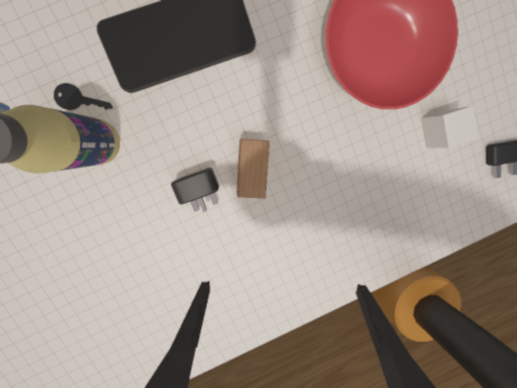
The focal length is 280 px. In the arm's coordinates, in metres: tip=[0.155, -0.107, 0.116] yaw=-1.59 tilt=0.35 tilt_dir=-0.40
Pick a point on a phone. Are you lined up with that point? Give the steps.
Phone: at (174, 39)
Spot straight below the gripper: (251, 207)
Error right in the picture ≈ -0.079 m
Error up in the picture ≈ 0.173 m
Picture right, in the arm's axes = (cos(yaw), sin(yaw)) = (cos(-1.59), sin(-1.59)) = (-0.019, -1.000)
Picture up, in the arm's axes = (-sin(yaw), cos(yaw)) = (1.000, -0.019)
Move = error right * picture right + error up * picture up = -0.079 * (-0.019, -1.000) + 0.173 * (1.000, -0.019) = (0.175, 0.076) m
Goal = tip + move = (0.155, -0.107) + (0.175, 0.076) = (0.330, -0.031) m
Length of the move = sqrt(0.175^2 + 0.076^2) = 0.191 m
Lined up (within 0.02 m)? 0.191 >= 0.02, so no
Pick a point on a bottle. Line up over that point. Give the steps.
Bottle: at (55, 139)
Spot straight below the gripper: (251, 207)
Error right in the picture ≈ -0.144 m
Error up in the picture ≈ 0.071 m
Picture right, in the arm's axes = (cos(yaw), sin(yaw)) = (cos(-1.59), sin(-1.59)) = (-0.019, -1.000)
Picture up, in the arm's axes = (-sin(yaw), cos(yaw)) = (1.000, -0.019)
Move = error right * picture right + error up * picture up = -0.144 * (-0.019, -1.000) + 0.071 * (1.000, -0.019) = (0.074, 0.143) m
Goal = tip + move = (0.155, -0.107) + (0.074, 0.143) = (0.229, 0.036) m
Length of the move = sqrt(0.074^2 + 0.143^2) = 0.161 m
Already lined up (within 0.02 m)? 0.161 >= 0.02, so no
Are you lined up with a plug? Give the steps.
Plug: at (502, 157)
Spot straight below the gripper: (251, 207)
Error right in the picture ≈ 0.299 m
Error up in the picture ≈ 0.062 m
Picture right, in the arm's axes = (cos(yaw), sin(yaw)) = (cos(-1.59), sin(-1.59)) = (-0.019, -1.000)
Picture up, in the arm's axes = (-sin(yaw), cos(yaw)) = (1.000, -0.019)
Move = error right * picture right + error up * picture up = 0.299 * (-0.019, -1.000) + 0.062 * (1.000, -0.019) = (0.056, -0.300) m
Goal = tip + move = (0.155, -0.107) + (0.056, -0.300) = (0.211, -0.407) m
Length of the move = sqrt(0.056^2 + (-0.300)^2) = 0.305 m
Lined up (within 0.02 m)? 0.305 >= 0.02, so no
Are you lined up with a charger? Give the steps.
Charger: at (196, 188)
Spot straight below the gripper: (251, 207)
Error right in the picture ≈ -0.058 m
Error up in the picture ≈ 0.027 m
Picture right, in the arm's axes = (cos(yaw), sin(yaw)) = (cos(-1.59), sin(-1.59)) = (-0.019, -1.000)
Picture up, in the arm's axes = (-sin(yaw), cos(yaw)) = (1.000, -0.019)
Move = error right * picture right + error up * picture up = -0.058 * (-0.019, -1.000) + 0.027 * (1.000, -0.019) = (0.028, 0.057) m
Goal = tip + move = (0.155, -0.107) + (0.028, 0.057) = (0.183, -0.050) m
Length of the move = sqrt(0.028^2 + 0.057^2) = 0.064 m
Lined up (within 0.02 m)? 0.064 >= 0.02, so no
